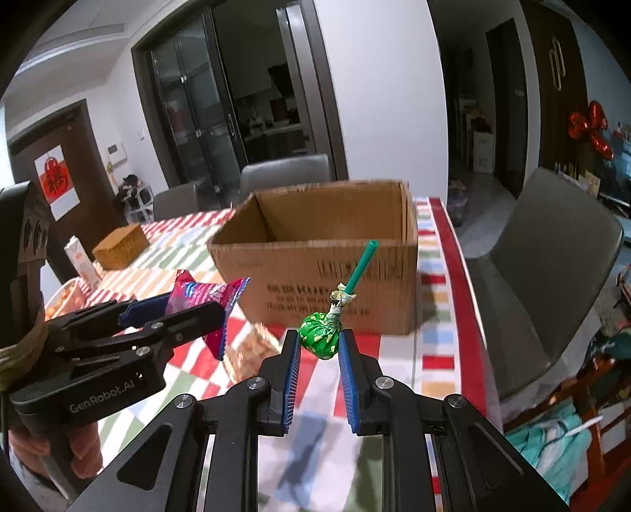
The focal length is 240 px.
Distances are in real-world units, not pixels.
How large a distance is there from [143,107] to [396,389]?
7.787 ft

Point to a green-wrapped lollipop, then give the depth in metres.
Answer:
[322,335], 0.120 metres

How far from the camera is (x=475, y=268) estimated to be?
2.211 ft

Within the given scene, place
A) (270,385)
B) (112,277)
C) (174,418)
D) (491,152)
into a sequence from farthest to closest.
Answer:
(491,152)
(112,277)
(270,385)
(174,418)

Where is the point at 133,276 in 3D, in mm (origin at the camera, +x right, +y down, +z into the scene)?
(-555, 15, 576)

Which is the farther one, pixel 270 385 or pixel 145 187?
pixel 145 187

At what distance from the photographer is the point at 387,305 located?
0.254m

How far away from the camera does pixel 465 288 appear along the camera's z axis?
0.328 m

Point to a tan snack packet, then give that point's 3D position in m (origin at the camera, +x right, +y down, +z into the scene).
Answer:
(252, 351), at (-0.080, 0.097, 0.278)

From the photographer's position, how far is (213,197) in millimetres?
1886

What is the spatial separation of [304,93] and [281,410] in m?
1.721

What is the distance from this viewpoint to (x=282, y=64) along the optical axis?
2.491 meters

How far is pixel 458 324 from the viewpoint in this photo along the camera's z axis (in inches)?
11.16

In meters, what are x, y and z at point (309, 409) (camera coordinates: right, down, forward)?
(-0.011, 0.155, 0.241)

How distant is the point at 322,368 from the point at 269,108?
4.011 metres

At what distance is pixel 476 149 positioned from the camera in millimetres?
2451

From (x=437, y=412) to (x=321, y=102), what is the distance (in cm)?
152.2

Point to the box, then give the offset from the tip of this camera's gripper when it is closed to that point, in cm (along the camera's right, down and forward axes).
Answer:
[327, 271], offset (0.8, -3.6, 11.0)

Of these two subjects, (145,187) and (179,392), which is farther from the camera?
(145,187)

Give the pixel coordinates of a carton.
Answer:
(81, 255)

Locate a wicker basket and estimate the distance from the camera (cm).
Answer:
(122, 245), 61.8 cm

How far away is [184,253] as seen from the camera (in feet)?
1.969
